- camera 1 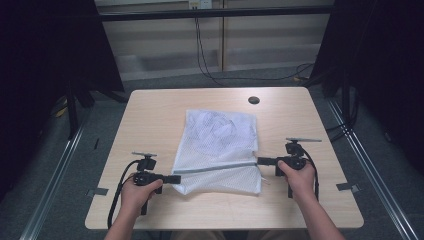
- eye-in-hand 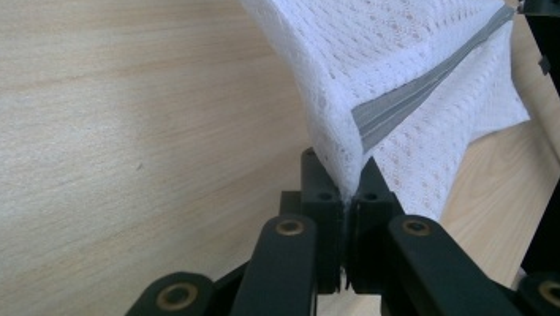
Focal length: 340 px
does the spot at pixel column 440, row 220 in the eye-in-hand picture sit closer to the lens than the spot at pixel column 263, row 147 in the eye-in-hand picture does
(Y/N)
N
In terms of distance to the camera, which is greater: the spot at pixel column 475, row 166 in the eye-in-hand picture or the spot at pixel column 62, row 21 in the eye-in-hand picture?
Between the spot at pixel column 475, row 166 in the eye-in-hand picture and the spot at pixel column 62, row 21 in the eye-in-hand picture, the one lying at greater depth is the spot at pixel column 475, row 166 in the eye-in-hand picture.
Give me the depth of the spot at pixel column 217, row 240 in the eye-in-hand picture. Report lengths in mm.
The distance from the camera to the spot at pixel column 217, row 240 in the eye-in-hand picture comes out to 118mm.
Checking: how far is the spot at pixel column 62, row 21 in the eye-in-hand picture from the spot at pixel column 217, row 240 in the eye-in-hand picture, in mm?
Taking depth into account, the spot at pixel column 62, row 21 in the eye-in-hand picture and the spot at pixel column 217, row 240 in the eye-in-hand picture are 82mm apart.
